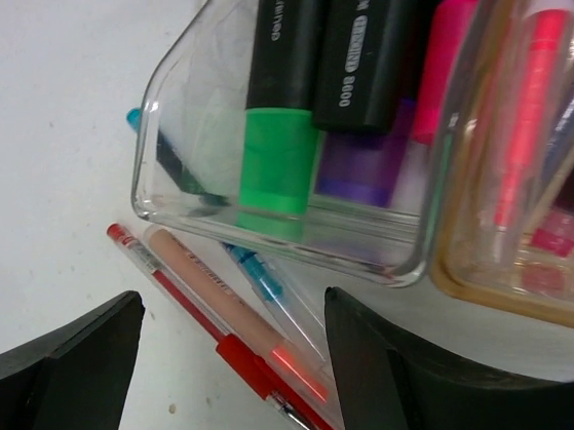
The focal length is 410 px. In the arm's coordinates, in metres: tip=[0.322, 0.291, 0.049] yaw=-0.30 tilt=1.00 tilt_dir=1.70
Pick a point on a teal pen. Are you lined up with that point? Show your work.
Teal pen: at (261, 278)
Where the gripper would land, going straight down: (262, 291)
Offset right in the picture ≈ 0.000 m
Offset up in the picture ≈ 0.005 m
Picture right, in the arm's axes = (cos(yaw), sin(yaw)) = (cos(-0.30), sin(-0.30)) = (0.955, -0.296)
Picture up, in the arm's axes = (-sin(yaw), cos(yaw)) = (0.296, 0.955)
Move = offset right × picture right + offset up × picture up = 0.000 × (0.955, -0.296) + 0.005 × (0.296, 0.955) = (0.001, 0.005) m
Target = tip + move = (0.322, 0.291) + (0.001, 0.005) = (0.323, 0.296) m
Length of the move = √(0.001² + 0.005²) = 0.005 m
Lined up (within 0.02 m)? 0.005 < 0.02, so yes
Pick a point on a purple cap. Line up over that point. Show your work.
Purple cap: at (364, 165)
Where the gripper would land, going straight down: (262, 291)
Offset right in the picture ≈ 0.049 m
Offset up in the picture ≈ 0.042 m
Picture right, in the arm's axes = (cos(yaw), sin(yaw)) = (cos(-0.30), sin(-0.30)) = (0.955, -0.296)
Picture up, in the arm's axes = (-sin(yaw), cos(yaw)) = (0.296, 0.955)
Move = offset right × picture right + offset up × picture up = 0.049 × (0.955, -0.296) + 0.042 × (0.296, 0.955) = (0.059, 0.026) m
Target = tip + move = (0.322, 0.291) + (0.059, 0.026) = (0.381, 0.317) m
Length of the move = √(0.059² + 0.026²) = 0.064 m
Lined up before moving (within 0.02 m)? 0.064 ≥ 0.02, so no
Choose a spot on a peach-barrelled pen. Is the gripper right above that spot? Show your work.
Peach-barrelled pen: at (209, 288)
Where the gripper would land, going straight down: (262, 291)
Offset right in the picture ≈ -0.024 m
Offset up in the picture ≈ 0.000 m
Picture right, in the arm's axes = (cos(yaw), sin(yaw)) = (cos(-0.30), sin(-0.30)) = (0.955, -0.296)
Picture up, in the arm's axes = (-sin(yaw), cos(yaw)) = (0.296, 0.955)
Move = offset right × picture right + offset up × picture up = -0.024 × (0.955, -0.296) + 0.000 × (0.296, 0.955) = (-0.023, 0.007) m
Target = tip + move = (0.322, 0.291) + (-0.023, 0.007) = (0.299, 0.298) m
Length of the move = √((-0.023)² + 0.007²) = 0.024 m
Lined up (within 0.02 m)? 0.024 ≥ 0.02, so no
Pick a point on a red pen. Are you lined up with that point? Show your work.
Red pen: at (226, 350)
Where the gripper would land, going straight down: (262, 291)
Offset right in the picture ≈ -0.015 m
Offset up in the picture ≈ -0.026 m
Picture right, in the arm's axes = (cos(yaw), sin(yaw)) = (cos(-0.30), sin(-0.30)) = (0.955, -0.296)
Picture up, in the arm's axes = (-sin(yaw), cos(yaw)) = (0.296, 0.955)
Move = offset right × picture right + offset up × picture up = -0.015 × (0.955, -0.296) + (-0.026) × (0.296, 0.955) = (-0.022, -0.020) m
Target = tip + move = (0.322, 0.291) + (-0.022, -0.020) = (0.300, 0.271) m
Length of the move = √((-0.022)² + (-0.020)²) = 0.030 m
Lined up (within 0.02 m)? 0.030 ≥ 0.02, so no
